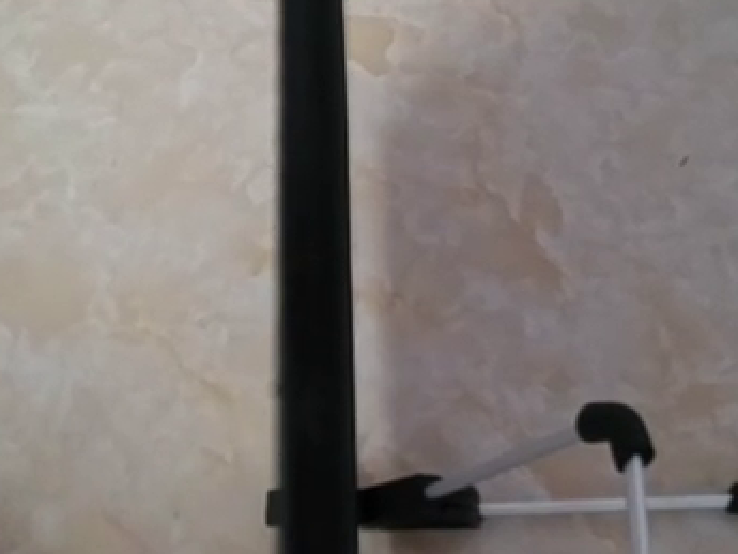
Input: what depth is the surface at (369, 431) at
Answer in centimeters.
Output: 40.0 cm
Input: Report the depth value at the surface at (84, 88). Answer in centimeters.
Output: 48.4 cm
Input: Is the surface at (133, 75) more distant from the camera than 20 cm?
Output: yes
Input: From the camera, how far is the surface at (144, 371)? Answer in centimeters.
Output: 42.6 cm
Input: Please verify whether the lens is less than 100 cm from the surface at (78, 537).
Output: yes
